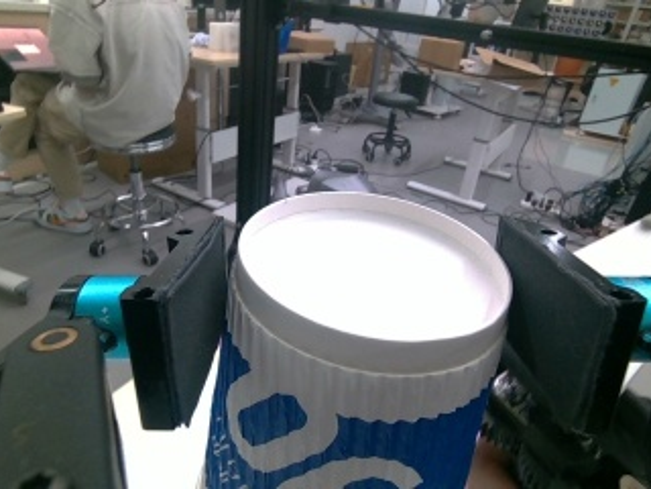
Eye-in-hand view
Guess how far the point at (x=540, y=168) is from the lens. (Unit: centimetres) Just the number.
349.7
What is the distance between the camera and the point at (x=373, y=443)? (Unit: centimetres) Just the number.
7.6
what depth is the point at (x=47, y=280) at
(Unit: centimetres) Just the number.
158.2
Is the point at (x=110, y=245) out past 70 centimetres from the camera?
Yes.
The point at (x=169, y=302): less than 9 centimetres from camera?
Yes.
